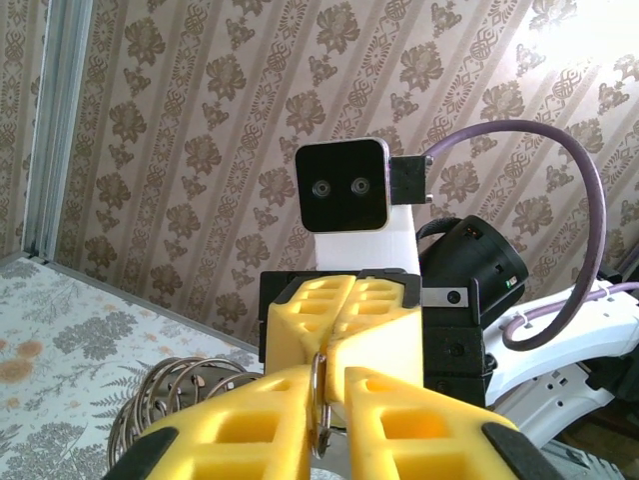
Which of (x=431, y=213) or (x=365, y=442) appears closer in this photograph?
(x=365, y=442)

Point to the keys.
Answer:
(165, 395)

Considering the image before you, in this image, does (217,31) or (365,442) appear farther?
(217,31)

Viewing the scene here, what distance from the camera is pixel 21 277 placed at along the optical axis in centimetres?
66.3

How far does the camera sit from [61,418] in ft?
1.59

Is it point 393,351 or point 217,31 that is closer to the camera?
point 393,351

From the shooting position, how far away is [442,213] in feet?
2.23

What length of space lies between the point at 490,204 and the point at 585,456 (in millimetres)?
628

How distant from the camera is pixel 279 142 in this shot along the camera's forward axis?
66.1cm

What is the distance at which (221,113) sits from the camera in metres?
0.65

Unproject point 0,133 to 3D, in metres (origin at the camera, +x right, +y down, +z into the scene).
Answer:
(-0.503, -0.167, 0.601)

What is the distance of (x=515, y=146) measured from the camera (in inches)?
24.67

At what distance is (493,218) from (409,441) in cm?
67.8

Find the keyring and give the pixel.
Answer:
(319, 401)

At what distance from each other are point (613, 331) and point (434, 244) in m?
0.22

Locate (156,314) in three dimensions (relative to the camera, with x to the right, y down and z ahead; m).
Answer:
(-0.308, 0.136, 0.715)

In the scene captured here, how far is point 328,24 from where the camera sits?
0.59 meters

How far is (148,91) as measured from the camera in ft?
2.14

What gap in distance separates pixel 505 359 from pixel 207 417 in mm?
293
